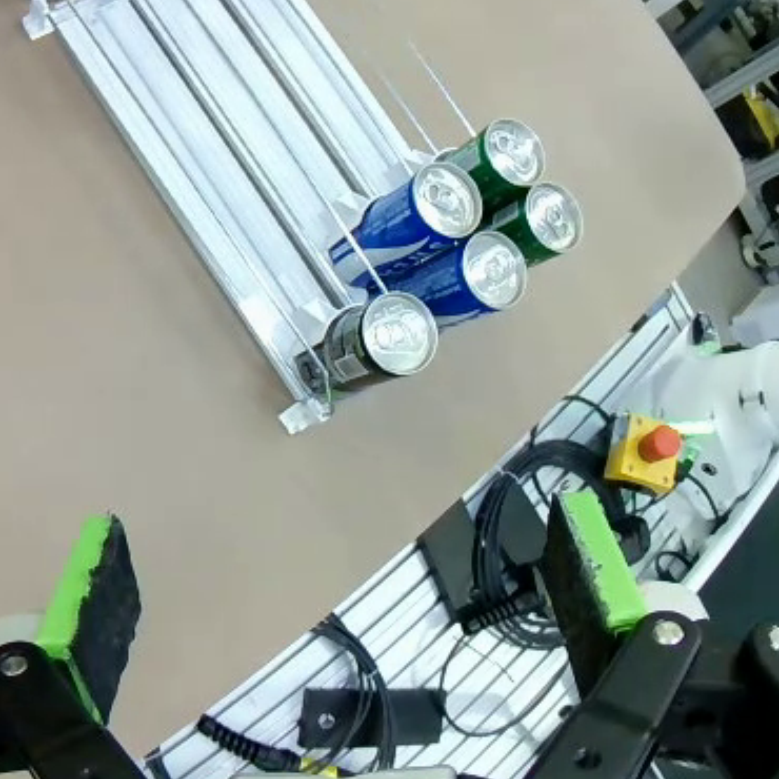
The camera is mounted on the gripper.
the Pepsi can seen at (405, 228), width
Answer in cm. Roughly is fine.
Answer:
5 centimetres
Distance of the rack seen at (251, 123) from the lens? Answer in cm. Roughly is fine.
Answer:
59 centimetres
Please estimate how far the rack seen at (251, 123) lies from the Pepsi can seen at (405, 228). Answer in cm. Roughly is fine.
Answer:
18 centimetres
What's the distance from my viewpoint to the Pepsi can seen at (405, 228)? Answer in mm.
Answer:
490 millimetres
